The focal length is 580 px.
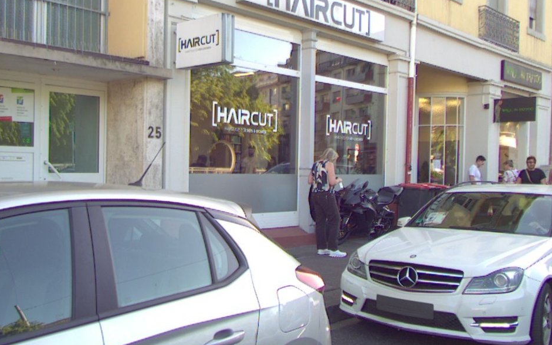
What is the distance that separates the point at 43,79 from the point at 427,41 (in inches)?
354

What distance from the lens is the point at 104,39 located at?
798 centimetres

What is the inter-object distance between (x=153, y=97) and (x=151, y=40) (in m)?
0.72

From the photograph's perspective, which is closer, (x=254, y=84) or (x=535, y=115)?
(x=254, y=84)

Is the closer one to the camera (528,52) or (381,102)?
(381,102)

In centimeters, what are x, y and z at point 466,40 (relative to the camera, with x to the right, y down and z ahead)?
(444, -306, 1495)

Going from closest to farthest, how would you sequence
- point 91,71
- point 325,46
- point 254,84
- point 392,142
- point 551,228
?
point 551,228
point 91,71
point 325,46
point 392,142
point 254,84

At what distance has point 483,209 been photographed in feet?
25.0

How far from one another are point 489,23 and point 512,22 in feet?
5.00

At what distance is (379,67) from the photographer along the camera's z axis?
12.4 m

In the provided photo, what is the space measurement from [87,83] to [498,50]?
12.1 metres

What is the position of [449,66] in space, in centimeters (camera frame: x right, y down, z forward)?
(398, -242, 1462)

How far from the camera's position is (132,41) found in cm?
764

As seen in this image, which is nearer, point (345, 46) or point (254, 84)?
point (345, 46)

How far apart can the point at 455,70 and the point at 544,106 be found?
4.51 meters

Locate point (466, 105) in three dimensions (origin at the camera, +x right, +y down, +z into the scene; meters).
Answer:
(4.99, -1.73, 16.72)

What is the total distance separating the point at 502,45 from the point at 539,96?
354 cm

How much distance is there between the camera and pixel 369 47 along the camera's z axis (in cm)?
1204

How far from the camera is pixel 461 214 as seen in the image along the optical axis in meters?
7.23

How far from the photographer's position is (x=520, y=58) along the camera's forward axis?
17.6 m

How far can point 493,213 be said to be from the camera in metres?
7.98

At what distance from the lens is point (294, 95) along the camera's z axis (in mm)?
10472

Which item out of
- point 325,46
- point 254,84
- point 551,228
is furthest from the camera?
point 254,84
